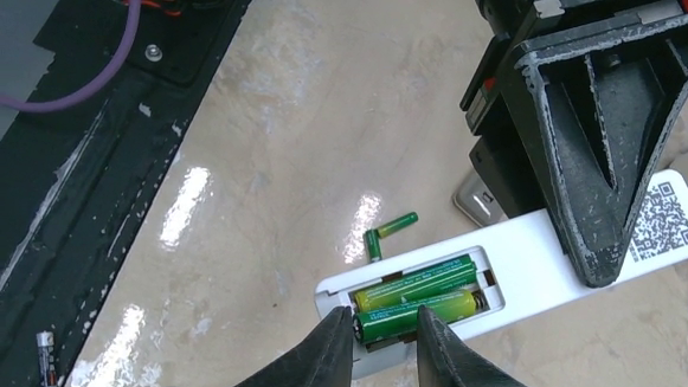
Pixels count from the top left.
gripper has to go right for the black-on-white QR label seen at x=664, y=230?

Yes

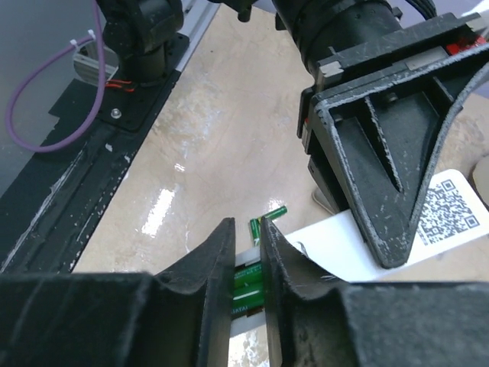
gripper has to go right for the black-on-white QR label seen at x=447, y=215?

Yes

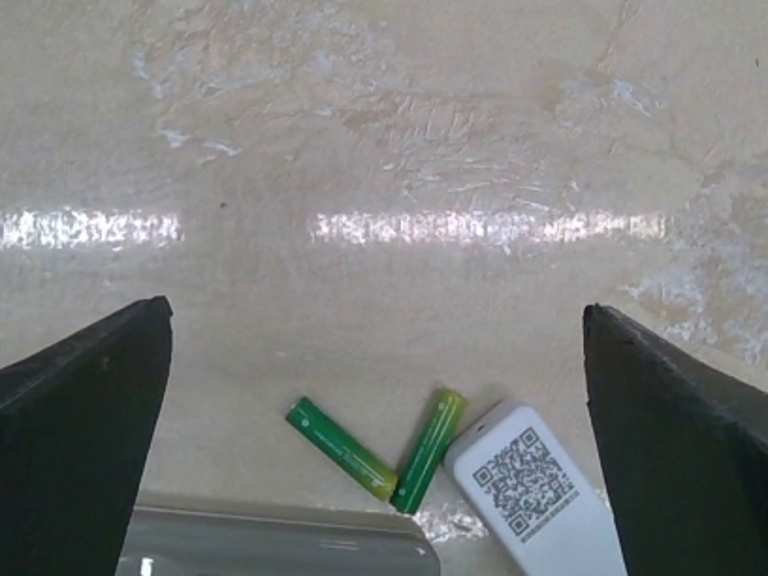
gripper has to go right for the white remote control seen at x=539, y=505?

Yes

